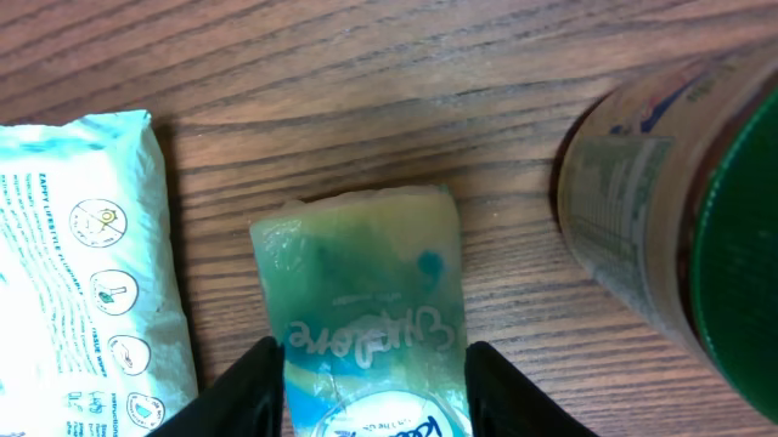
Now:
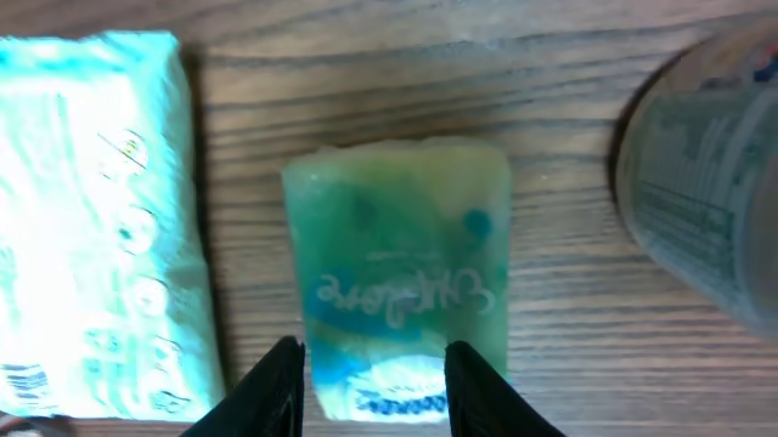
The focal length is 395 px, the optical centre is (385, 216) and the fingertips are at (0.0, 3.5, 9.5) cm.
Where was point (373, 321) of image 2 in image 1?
[343, 362]
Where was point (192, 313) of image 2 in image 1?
[173, 368]
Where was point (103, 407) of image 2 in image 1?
out of view
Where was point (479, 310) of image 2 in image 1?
[441, 344]
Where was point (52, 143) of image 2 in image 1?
[34, 217]
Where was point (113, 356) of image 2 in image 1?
[95, 417]
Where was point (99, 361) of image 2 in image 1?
[81, 423]
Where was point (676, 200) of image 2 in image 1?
[598, 232]
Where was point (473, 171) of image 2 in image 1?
[423, 217]
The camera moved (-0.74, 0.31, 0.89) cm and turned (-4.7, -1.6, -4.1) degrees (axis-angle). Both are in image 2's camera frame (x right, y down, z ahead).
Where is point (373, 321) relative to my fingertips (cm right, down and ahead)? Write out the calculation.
Same point in image 1: (343, 362)
Lens distortion: small
Without the rotation = (343, 362) rotated by (4.7, 1.6, 4.1) degrees = (346, 323)
Disparity in x = 346 - 373 = -27 px
Pixels from centre = 346 - 385 = -39 px
Depth = (focal length · move right - pixels from centre · move ahead) / disparity = (395 · (-0.74) - (-39) · 0.89) / (-27) = (-292.3 - (-34.71)) / (-27) = -257.59 / (-27) = 9.5 cm
Right of the camera = (x - centre x) · depth / focal length = (373 - 385) · 9.5 / 395 = -0.3 cm
Down from the camera = (y - centre y) · depth / focal length = (321 - 216) · 9.5 / 395 = 2.5 cm
Offset = (right, down, depth) - fingertips = (-0.3, 2.5, 9.5) - (0.0, 3.5, 9.5) = (-0.3, -1.0, 0.0) cm
Would the fingertips close on that exact spot? yes
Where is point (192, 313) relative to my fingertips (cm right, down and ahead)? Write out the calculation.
Same point in image 1: (173, 368)
Lens distortion: small
Without the rotation = (173, 368) rotated by (4.7, 1.6, 4.1) degrees = (183, 316)
Disparity in x = 183 - 192 = -9 px, too small to triangulate
Depth ≈ 11.4 cm
Right of the camera = (x - centre x) · depth / focal length = (192 - 385) · 11.4 / 395 = -5.6 cm
Down from the camera = (y - centre y) · depth / focal length = (313 - 216) · 11.4 / 395 = 2.8 cm
Offset = (right, down, depth) - fingertips = (-5.6, 2.8, 11.4) - (0.0, 3.5, 9.5) = (-5.6, -0.7, 1.9) cm
Would the fingertips close on that exact spot? no
